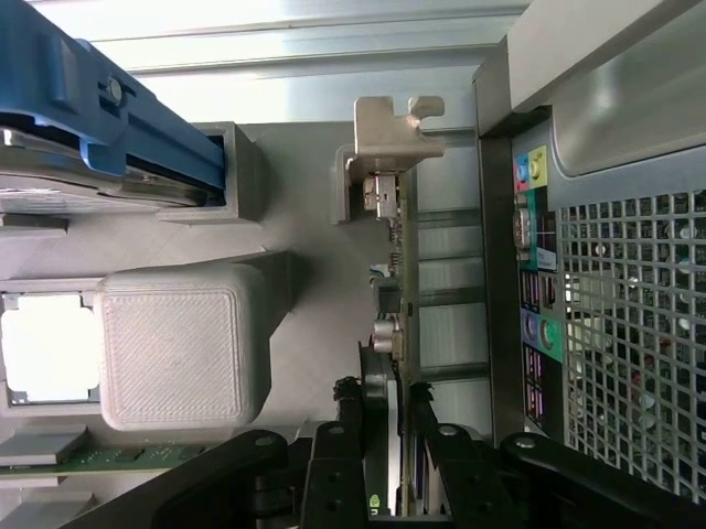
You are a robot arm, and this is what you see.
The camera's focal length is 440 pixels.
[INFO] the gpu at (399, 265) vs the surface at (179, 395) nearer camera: the surface at (179, 395)
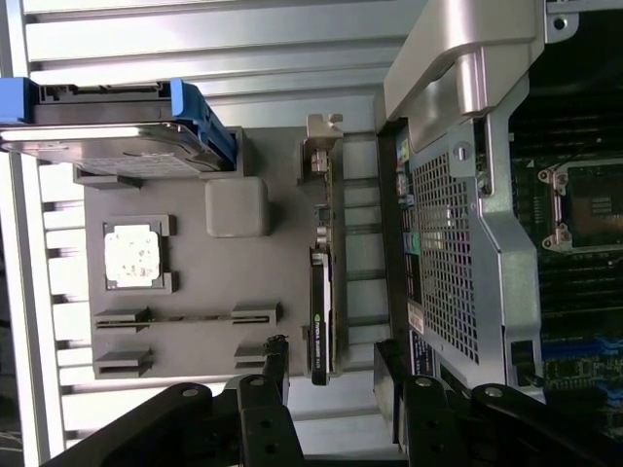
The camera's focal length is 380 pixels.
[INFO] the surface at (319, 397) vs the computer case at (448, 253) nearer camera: the computer case at (448, 253)
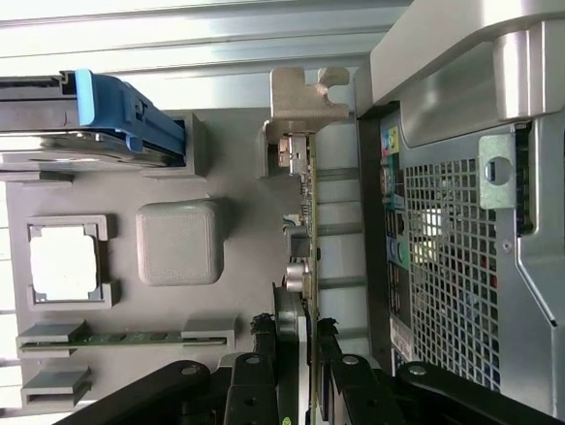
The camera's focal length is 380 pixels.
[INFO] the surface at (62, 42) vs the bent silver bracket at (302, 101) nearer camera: the bent silver bracket at (302, 101)
